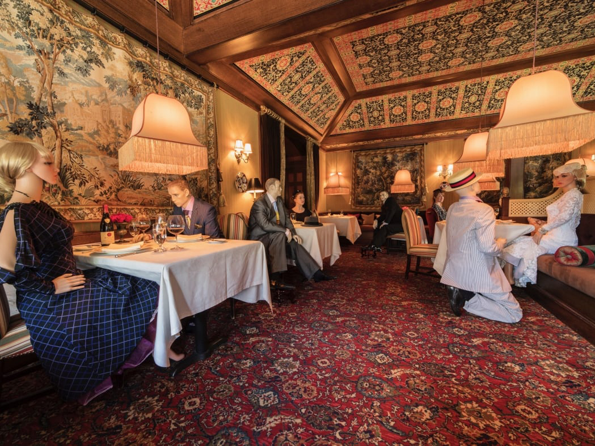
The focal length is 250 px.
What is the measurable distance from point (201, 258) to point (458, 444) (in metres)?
1.66

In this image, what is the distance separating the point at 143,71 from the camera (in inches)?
120

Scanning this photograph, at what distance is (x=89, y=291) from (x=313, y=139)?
787 centimetres

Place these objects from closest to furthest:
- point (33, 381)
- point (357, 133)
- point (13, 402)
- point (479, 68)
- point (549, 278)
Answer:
point (13, 402), point (33, 381), point (549, 278), point (479, 68), point (357, 133)

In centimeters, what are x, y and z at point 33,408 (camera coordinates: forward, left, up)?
(141, 155, -109)

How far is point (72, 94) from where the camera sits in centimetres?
235

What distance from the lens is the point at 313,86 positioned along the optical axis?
238 inches

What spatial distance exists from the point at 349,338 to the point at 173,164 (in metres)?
2.08

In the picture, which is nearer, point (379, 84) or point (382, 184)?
point (379, 84)

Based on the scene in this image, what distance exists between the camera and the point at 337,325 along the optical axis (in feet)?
7.96

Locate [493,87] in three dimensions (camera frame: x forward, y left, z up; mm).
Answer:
(6794, -5186, 3597)

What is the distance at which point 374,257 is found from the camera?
5.67 metres

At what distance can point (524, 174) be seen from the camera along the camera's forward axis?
769cm

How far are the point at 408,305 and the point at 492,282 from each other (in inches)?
33.0

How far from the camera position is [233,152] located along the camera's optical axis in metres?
4.86

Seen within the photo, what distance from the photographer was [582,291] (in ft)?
7.58

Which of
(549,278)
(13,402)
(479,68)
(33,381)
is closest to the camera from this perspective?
(13,402)

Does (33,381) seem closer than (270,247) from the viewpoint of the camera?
Yes

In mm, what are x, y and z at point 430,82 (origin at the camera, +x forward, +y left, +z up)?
(6462, -3385, 3580)

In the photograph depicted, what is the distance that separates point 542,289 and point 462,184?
1.73m

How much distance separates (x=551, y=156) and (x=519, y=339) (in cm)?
804

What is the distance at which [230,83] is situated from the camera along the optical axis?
14.9 feet

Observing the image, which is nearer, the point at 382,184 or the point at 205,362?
the point at 205,362
